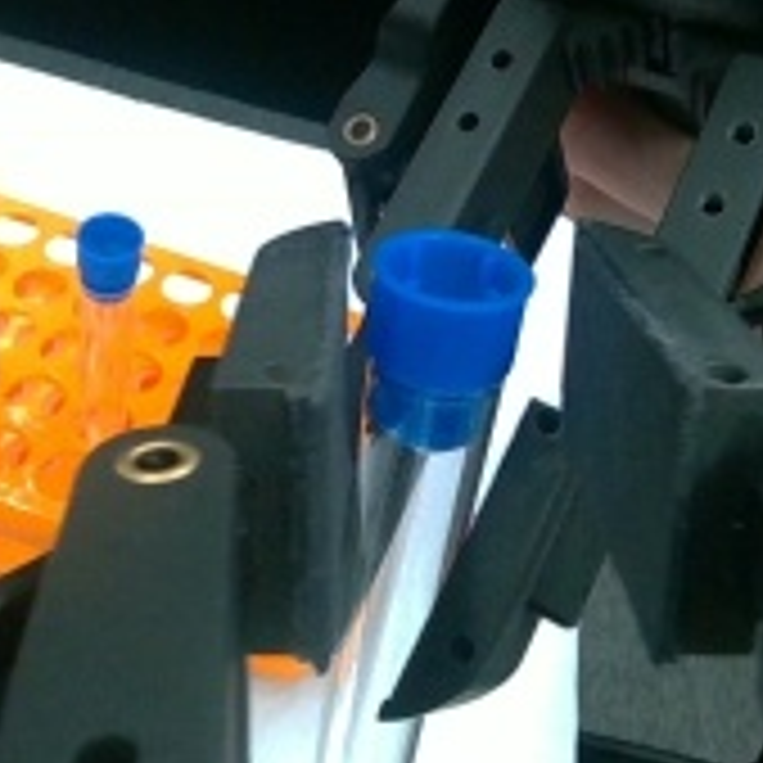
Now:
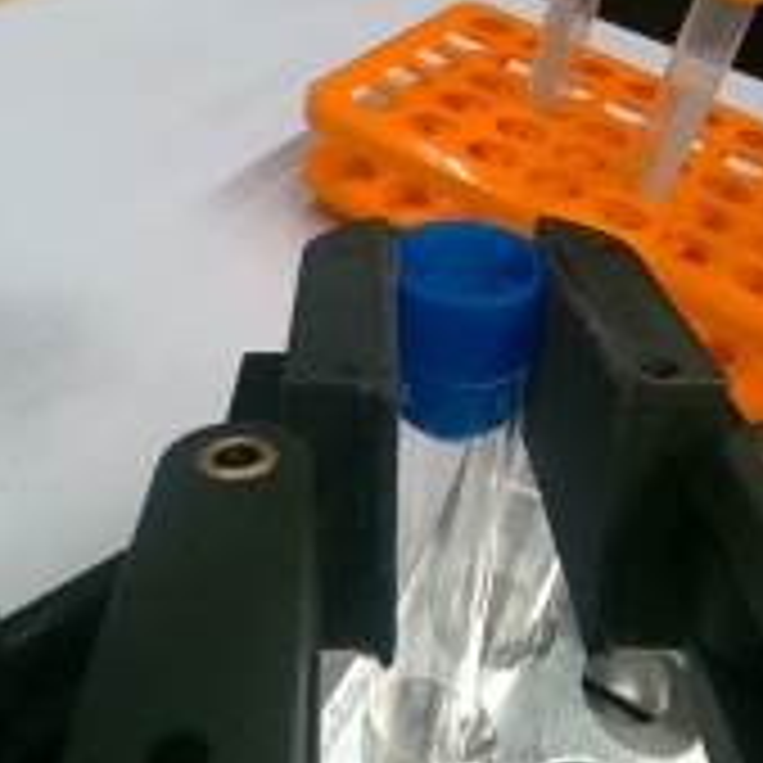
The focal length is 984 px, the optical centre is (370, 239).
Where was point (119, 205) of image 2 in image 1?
out of view
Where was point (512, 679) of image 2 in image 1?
out of view
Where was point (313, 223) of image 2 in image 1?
out of view
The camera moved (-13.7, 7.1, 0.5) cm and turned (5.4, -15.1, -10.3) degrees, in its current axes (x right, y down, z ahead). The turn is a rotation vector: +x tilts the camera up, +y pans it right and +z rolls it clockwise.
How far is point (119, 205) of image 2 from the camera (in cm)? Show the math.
In image 1: out of view, so can't triangulate
Estimated depth ≈ 33.4 cm
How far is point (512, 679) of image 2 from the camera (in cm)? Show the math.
In image 1: out of view, so can't triangulate
Estimated depth ≈ 12.5 cm
